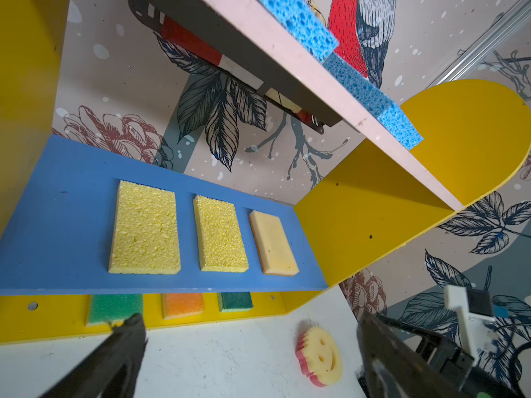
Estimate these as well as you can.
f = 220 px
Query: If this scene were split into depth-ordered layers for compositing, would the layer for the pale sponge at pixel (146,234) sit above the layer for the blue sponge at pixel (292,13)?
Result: No
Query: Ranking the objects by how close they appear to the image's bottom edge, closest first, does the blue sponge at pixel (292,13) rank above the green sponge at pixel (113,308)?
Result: No
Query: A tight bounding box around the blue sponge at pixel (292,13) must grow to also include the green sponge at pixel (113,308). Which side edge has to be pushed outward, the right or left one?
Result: Left
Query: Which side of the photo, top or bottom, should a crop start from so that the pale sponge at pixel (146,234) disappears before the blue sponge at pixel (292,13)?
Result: Bottom
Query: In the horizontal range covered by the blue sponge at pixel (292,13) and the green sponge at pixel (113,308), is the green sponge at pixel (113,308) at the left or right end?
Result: Left
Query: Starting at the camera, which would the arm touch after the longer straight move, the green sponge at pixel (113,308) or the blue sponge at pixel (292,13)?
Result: The green sponge
